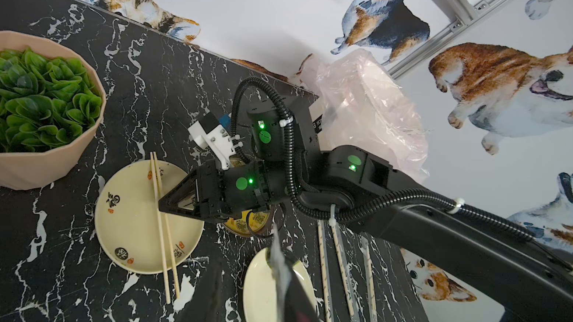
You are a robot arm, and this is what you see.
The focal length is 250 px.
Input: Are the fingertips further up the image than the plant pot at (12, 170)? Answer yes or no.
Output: No
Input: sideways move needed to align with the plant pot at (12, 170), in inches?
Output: Left: 8.7 inches
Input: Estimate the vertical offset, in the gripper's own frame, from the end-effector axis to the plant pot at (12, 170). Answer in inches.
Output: Down: 1.7 inches
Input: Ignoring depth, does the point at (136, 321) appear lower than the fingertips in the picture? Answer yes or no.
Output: Yes
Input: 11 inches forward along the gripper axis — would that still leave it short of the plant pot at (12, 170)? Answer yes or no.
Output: No
